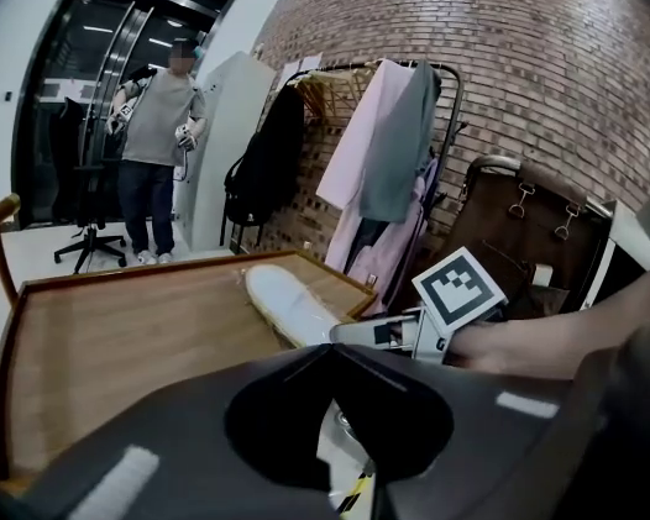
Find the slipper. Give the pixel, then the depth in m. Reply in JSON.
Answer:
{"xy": [289, 304], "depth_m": 0.310}

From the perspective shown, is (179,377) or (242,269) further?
(242,269)

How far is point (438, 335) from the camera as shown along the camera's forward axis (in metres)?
0.140

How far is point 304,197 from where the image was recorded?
4.015ft

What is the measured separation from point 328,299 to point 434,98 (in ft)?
2.568

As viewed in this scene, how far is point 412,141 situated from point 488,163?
0.193 m

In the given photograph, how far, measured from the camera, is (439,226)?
756 millimetres

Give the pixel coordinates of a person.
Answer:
(160, 142)

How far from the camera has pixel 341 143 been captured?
48.9 centimetres

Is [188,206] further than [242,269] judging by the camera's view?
Yes

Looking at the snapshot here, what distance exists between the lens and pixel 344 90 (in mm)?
928

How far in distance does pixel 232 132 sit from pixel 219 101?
29.1 cm

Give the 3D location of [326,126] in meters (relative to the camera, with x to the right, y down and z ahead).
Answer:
(0.010, -0.860, 1.047)

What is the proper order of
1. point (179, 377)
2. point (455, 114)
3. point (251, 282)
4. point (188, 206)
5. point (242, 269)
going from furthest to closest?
point (188, 206) > point (455, 114) > point (242, 269) > point (251, 282) > point (179, 377)

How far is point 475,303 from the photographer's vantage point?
13.0 cm

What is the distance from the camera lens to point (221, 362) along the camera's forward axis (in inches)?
7.77

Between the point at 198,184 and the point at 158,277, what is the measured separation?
1.494 meters

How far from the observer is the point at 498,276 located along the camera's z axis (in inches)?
11.06

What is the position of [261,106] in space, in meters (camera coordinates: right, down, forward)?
(-0.583, -1.389, 1.359)
